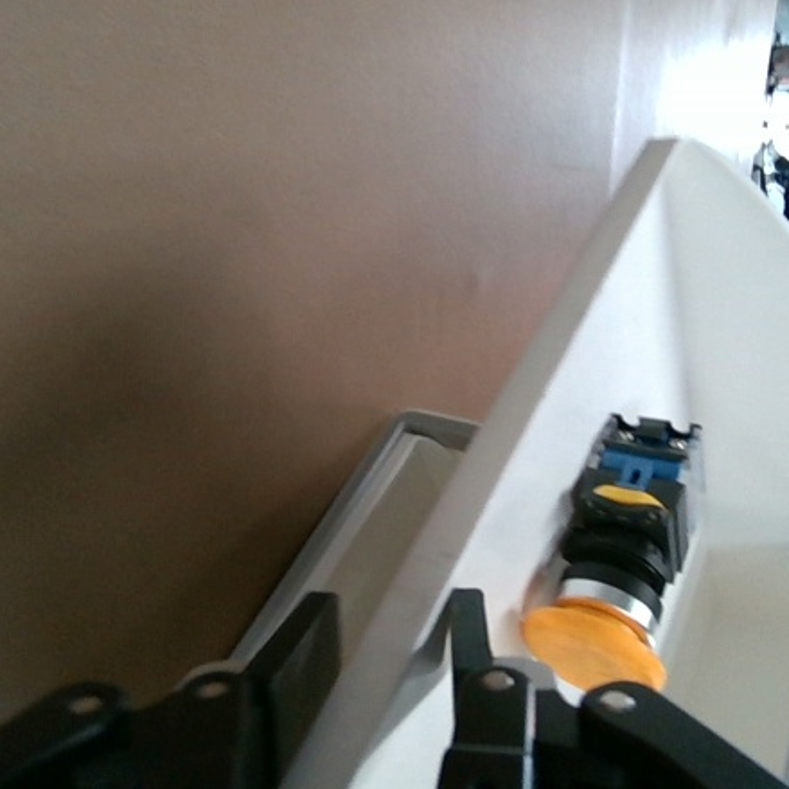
What is the projected distance from the fingertips to the button located at (619, 554) along the approach direction? Answer: 0.032 metres
The button located at (619, 554) right of the gripper? True or false? Answer: True
